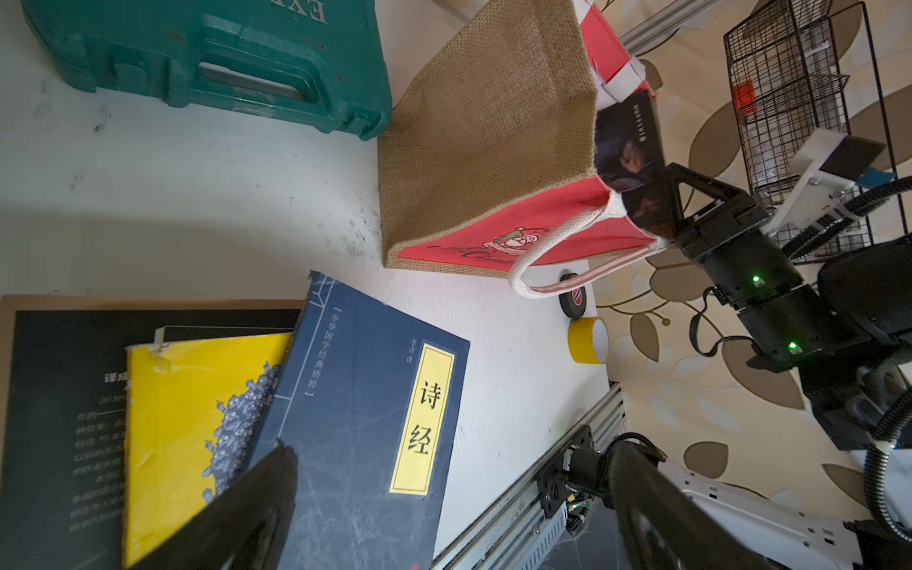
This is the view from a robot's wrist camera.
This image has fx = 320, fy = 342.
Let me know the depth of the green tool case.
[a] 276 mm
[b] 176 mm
[a] 276 mm
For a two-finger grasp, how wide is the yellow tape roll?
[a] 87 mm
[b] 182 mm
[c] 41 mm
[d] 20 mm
[a] 87 mm
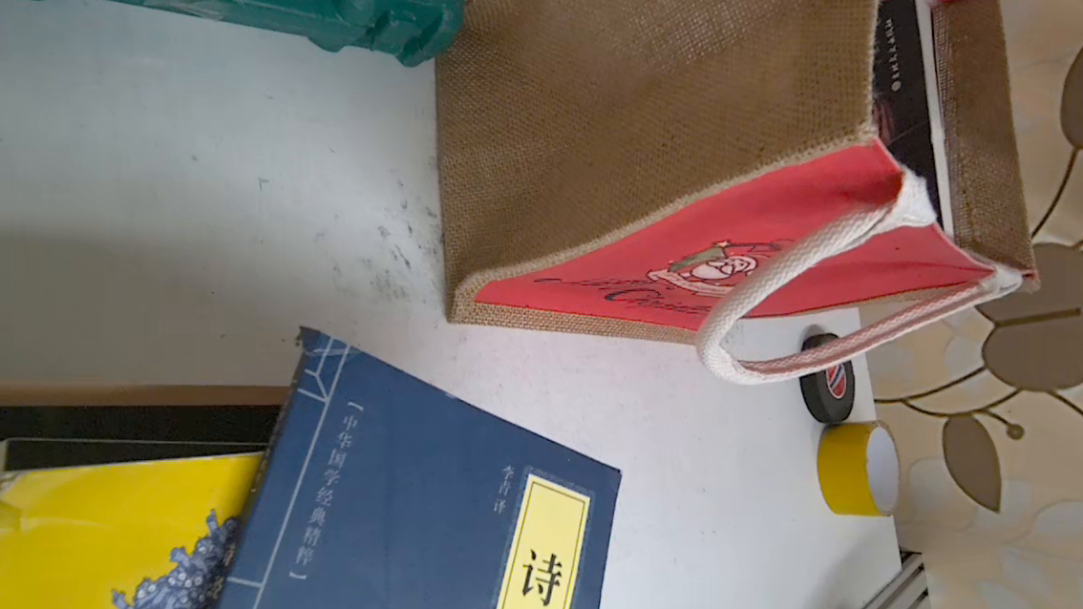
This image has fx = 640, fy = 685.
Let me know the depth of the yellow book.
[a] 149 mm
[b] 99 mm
[a] 149 mm
